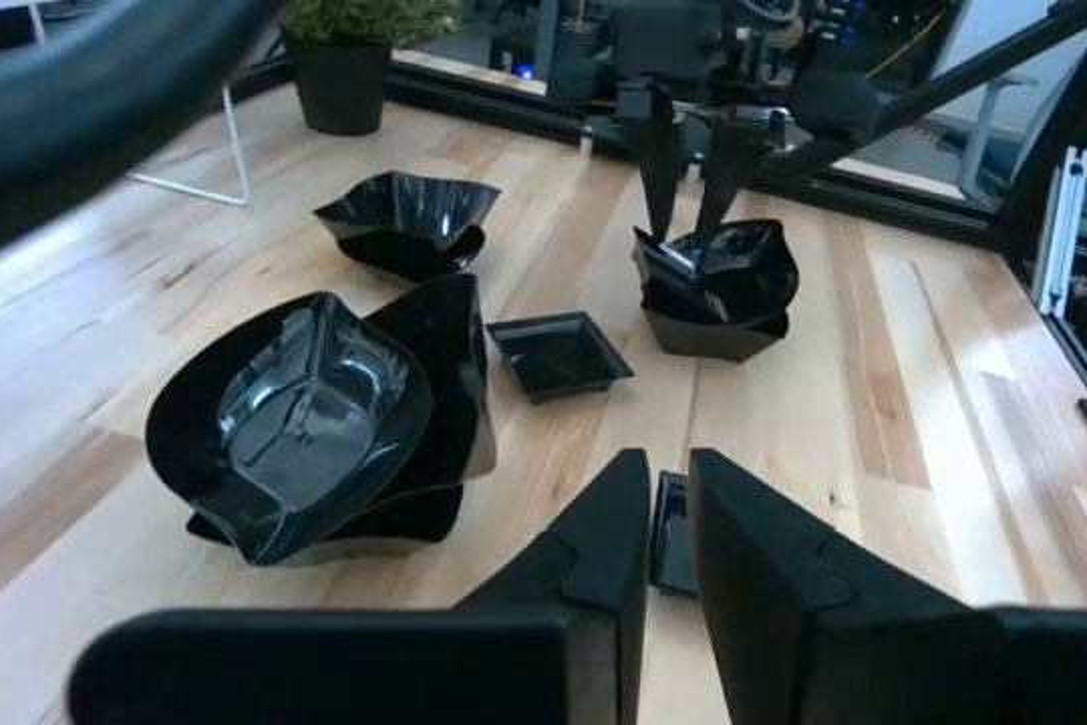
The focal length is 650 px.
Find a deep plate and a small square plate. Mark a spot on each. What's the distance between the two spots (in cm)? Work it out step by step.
Deep plate: at (399, 248), depth ≈ 37.0 cm
Small square plate: at (564, 361), depth ≈ 36.1 cm
Offset across the image ≈ 11.4 cm
Depth offset = 37.0 - 36.1 = 0.9 cm
Total distance = √(offset across the image² + depth offset²) = √(11.4² + 0.9²) = 11.4 cm
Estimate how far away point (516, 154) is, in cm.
61.0
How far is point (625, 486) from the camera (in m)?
0.09
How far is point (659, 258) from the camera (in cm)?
38.6
